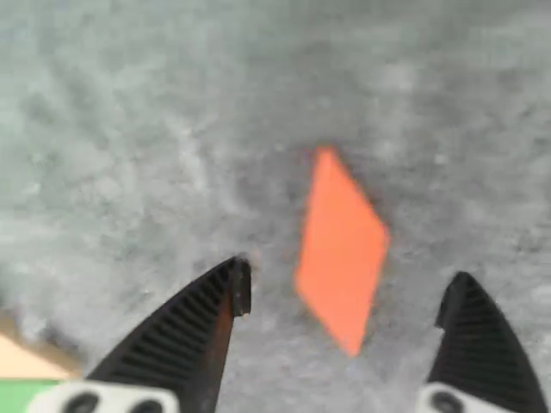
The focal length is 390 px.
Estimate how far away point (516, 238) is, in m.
0.136
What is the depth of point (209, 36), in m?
0.114
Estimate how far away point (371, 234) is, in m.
0.135
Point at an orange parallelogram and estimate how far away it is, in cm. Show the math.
Position in the image: (342, 249)
Edge pixels: (303, 245), (385, 259)
Span in pixels = sqrt((385 - 303)^2 + (259 - 245)^2) = 83 px
Real span: about 3.0 cm
Distance = focal length * real span / span in pixels = 390 * 3.0 / 83 = 14.1 cm
